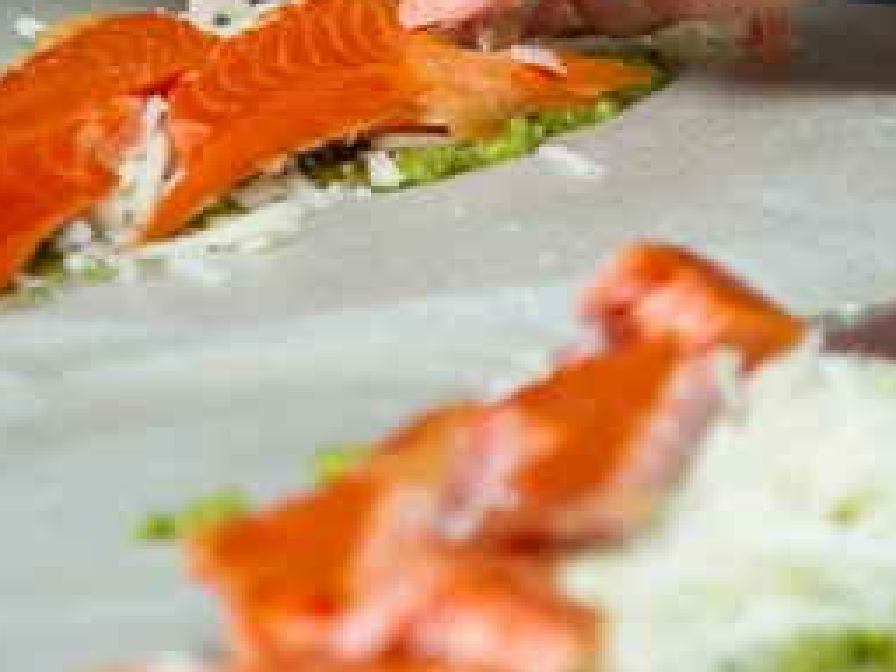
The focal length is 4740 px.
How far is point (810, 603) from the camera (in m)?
0.65
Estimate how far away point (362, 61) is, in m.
0.86
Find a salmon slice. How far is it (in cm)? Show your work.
Pixel: (344, 92)
Edge pixels: (169, 124), (638, 71)
Apparent size = √((638 − 169)² + (124 − 71)²) = 472 px
True size ≈ 8.5 cm
Depth = focal length × true size ÷ apparent size = 4740 × 8.5 ÷ 472 = 85.4 cm
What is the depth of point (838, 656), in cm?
64.5
